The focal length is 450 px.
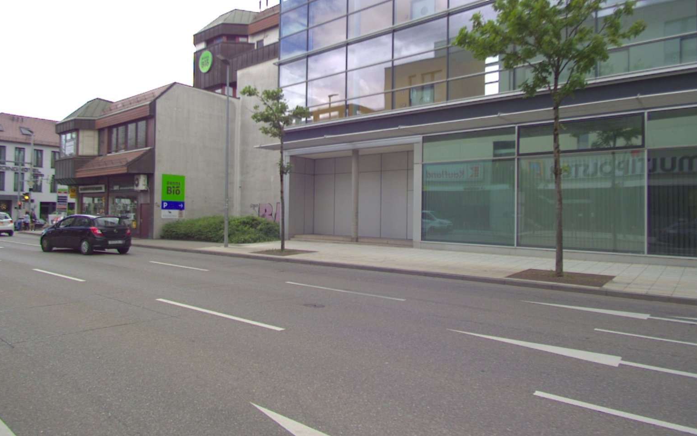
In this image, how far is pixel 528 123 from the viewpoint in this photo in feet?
52.4

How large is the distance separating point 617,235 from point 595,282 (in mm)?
5378

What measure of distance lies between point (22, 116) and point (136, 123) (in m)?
48.1

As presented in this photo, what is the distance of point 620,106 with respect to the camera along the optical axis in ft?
45.3

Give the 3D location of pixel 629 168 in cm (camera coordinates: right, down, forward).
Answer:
(822, -144, 1383)

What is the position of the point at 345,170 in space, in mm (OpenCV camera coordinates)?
(-193, -2309, 22551)

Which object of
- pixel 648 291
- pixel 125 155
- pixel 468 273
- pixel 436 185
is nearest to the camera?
pixel 648 291

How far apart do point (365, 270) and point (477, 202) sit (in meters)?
6.49

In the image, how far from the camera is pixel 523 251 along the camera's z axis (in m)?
15.4

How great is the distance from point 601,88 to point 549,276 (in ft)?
23.0

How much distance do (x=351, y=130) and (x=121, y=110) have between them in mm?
16705

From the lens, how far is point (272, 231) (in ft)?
74.7

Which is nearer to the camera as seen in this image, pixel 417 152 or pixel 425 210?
pixel 425 210

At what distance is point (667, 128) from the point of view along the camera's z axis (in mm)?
13209

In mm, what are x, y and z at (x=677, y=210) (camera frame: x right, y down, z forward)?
(9008, -225, 13099)

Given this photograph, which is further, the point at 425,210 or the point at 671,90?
the point at 425,210

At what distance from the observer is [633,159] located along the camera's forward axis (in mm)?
13758

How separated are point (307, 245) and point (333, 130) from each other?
218 inches

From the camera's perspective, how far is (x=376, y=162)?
21.4m

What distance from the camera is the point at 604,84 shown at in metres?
14.1

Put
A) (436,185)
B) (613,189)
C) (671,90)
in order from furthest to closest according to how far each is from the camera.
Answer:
(436,185) → (613,189) → (671,90)

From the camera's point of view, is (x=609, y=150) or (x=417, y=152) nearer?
(x=609, y=150)

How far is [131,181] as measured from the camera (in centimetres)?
2633
